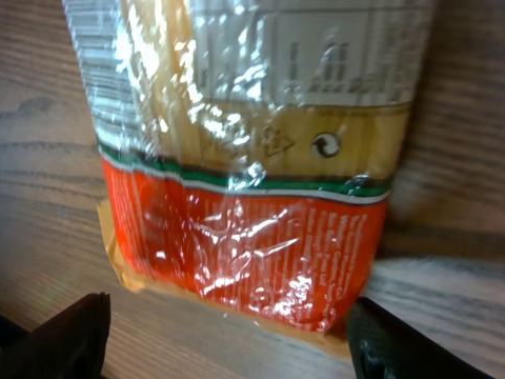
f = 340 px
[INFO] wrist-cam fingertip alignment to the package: 0.005 m to the right / 0.059 m up
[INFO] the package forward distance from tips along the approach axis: 0.006 m
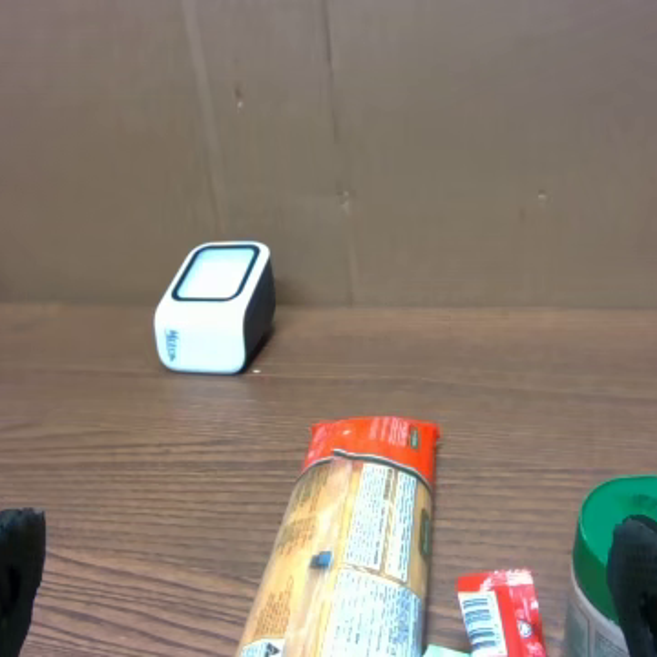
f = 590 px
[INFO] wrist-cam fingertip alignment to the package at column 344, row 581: 0.006 m to the right / 0.151 m down
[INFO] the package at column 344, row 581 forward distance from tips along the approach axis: 0.129 m
